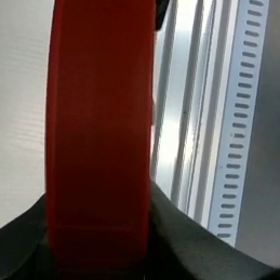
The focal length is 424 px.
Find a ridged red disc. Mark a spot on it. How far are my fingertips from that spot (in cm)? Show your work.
Where the fingertips would meet: pixel (104, 186), depth ≈ 14.9 cm
Ridged red disc: pixel (99, 88), depth ≈ 8.2 cm
Ahead = object depth − fingertip depth = 8.2 − 14.9 = -6.7 cm
Right of the fingertips ≈ -0.1 cm
Down from the fingertips ≈ -2.8 cm
Total distance = √(ahead² + right² + down²) = √((-6.7)² + (-0.1)² + (-2.8)²) = 7.3 cm
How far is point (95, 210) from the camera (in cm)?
8.4
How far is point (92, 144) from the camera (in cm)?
8.2
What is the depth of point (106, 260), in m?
0.09
